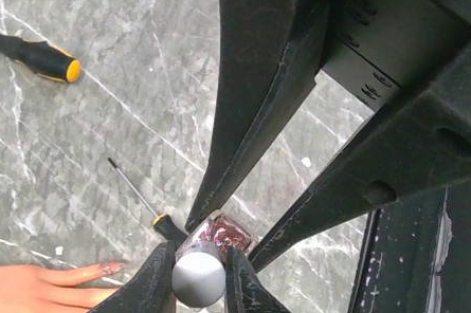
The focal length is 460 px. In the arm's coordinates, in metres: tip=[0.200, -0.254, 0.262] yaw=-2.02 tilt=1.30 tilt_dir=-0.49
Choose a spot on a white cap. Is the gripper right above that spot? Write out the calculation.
White cap: pixel (198, 271)
Going straight down, the gripper lands at: (205, 256)
Gap right in the picture: about -0.004 m
Gap up in the picture: about -0.011 m
Picture right, in the arm's axes = (cos(yaw), sin(yaw)) = (cos(-2.02), sin(-2.02)) = (-0.434, -0.901)
Picture up, in the arm's axes = (-sin(yaw), cos(yaw)) = (0.901, -0.434)
Move = gap right * picture right + gap up * picture up = -0.004 * (-0.434, -0.901) + (-0.011) * (0.901, -0.434) = (-0.008, 0.008) m
Target = tip + move = (0.200, -0.254) + (-0.008, 0.008) = (0.192, -0.246) m
Distance to move = sqrt((-0.008)^2 + 0.008^2) = 0.011 m
Lined up (within 0.02 m)? 0.011 < 0.02, so yes
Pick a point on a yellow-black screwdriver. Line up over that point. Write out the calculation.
Yellow-black screwdriver: pixel (42, 57)
Going straight down, the gripper lands at: (205, 256)
Gap right in the picture: about -0.135 m
Gap up in the picture: about 0.243 m
Picture right, in the arm's axes = (cos(yaw), sin(yaw)) = (cos(-2.02), sin(-2.02)) = (-0.434, -0.901)
Picture up, in the arm's axes = (-sin(yaw), cos(yaw)) = (0.901, -0.434)
Move = gap right * picture right + gap up * picture up = -0.135 * (-0.434, -0.901) + 0.243 * (0.901, -0.434) = (0.278, 0.016) m
Target = tip + move = (0.200, -0.254) + (0.278, 0.016) = (0.478, -0.238) m
Distance to move = sqrt(0.278^2 + 0.016^2) = 0.278 m
Already lined up (within 0.02 m)? 0.278 >= 0.02, so no
